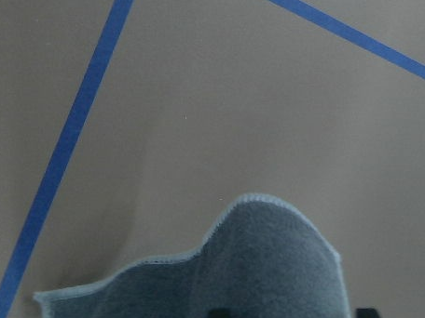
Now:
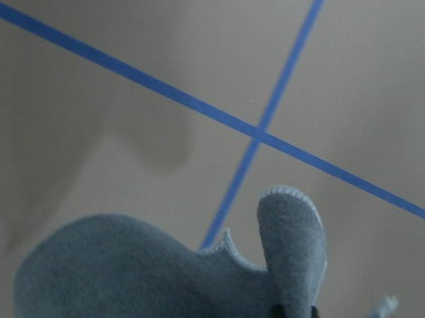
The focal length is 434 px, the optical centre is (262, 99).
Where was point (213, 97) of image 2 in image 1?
out of view
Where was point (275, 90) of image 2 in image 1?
out of view
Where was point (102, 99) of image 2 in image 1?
out of view
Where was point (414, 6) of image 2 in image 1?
out of view
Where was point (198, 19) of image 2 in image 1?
out of view
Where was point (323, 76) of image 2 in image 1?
out of view
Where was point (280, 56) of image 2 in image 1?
out of view
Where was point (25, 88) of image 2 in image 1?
out of view
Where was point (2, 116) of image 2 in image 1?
out of view
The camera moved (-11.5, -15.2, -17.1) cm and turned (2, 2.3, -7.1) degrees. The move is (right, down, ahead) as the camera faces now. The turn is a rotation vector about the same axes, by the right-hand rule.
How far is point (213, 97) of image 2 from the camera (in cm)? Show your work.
Same point in image 1: out of view, so can't triangulate
Estimated depth: about 38.0 cm
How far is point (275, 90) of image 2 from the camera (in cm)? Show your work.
Same point in image 1: out of view, so can't triangulate
Estimated depth: about 40.4 cm
